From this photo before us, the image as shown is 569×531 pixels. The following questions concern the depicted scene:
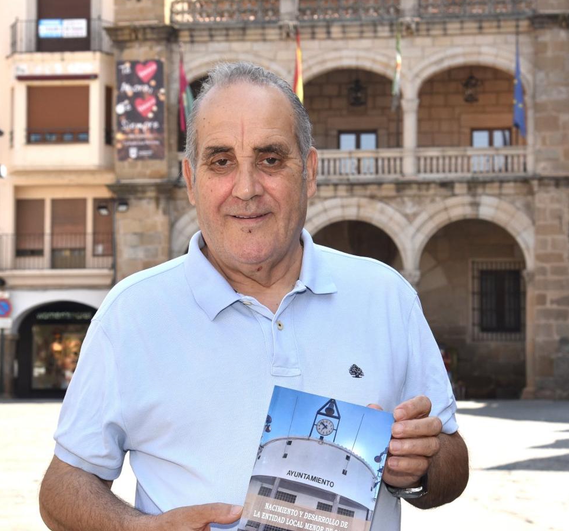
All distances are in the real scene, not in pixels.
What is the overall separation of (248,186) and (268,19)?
2714 centimetres

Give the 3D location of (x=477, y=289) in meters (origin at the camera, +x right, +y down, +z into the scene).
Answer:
(5.14, 0.64, 31.49)

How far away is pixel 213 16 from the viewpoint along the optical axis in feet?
96.4

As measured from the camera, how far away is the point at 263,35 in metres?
29.0

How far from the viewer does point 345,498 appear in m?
2.29

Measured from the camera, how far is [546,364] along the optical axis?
27478mm

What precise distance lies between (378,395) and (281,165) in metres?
0.56

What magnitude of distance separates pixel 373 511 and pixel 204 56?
91.0ft

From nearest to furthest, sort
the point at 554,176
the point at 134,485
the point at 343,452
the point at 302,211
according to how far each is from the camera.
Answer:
the point at 343,452, the point at 302,211, the point at 134,485, the point at 554,176

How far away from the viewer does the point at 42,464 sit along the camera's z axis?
1380 cm

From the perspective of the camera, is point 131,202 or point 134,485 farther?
point 131,202

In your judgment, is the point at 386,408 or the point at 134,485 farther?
the point at 134,485

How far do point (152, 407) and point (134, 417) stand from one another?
0.15 feet

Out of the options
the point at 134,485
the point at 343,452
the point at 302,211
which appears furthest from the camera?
the point at 134,485

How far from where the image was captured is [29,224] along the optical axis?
104 feet

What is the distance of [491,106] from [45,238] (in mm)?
12449

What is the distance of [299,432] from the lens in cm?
229

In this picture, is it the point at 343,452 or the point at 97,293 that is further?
the point at 97,293

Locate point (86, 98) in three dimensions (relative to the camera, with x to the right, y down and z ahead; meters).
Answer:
(-5.20, -4.39, 30.85)

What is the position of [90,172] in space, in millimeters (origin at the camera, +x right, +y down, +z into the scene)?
(-5150, -2482, 31186)

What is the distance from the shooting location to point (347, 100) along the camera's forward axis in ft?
104

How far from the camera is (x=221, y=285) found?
2.60 m

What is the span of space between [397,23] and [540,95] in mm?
3863
